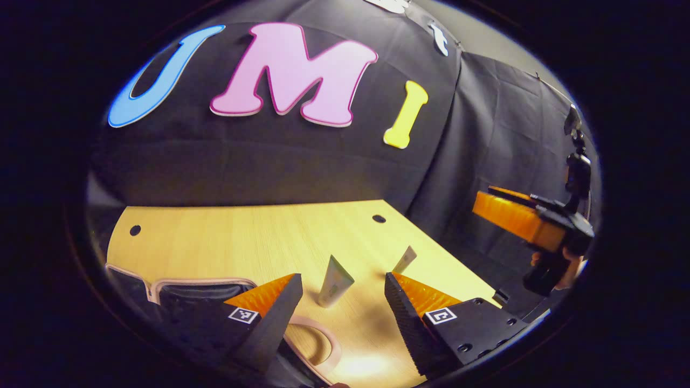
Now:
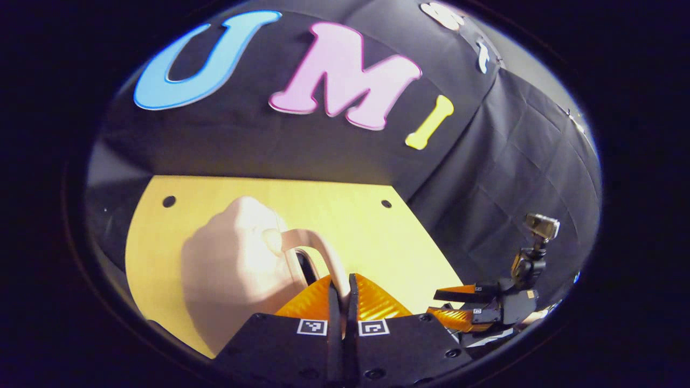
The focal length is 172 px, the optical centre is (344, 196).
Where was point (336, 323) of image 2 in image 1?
on the gripper
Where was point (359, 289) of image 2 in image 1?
on the gripper
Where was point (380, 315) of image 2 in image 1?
on the gripper
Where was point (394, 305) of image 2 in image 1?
on the gripper
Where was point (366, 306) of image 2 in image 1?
on the gripper
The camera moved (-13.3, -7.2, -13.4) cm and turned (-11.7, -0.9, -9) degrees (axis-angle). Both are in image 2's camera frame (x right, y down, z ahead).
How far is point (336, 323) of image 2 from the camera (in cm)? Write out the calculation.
Match in image 1: it moves with the camera, so can't triangulate
Estimated depth ~ 6.3 cm
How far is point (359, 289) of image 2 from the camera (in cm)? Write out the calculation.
Match in image 1: it moves with the camera, so can't triangulate
Estimated depth ~ 10.1 cm
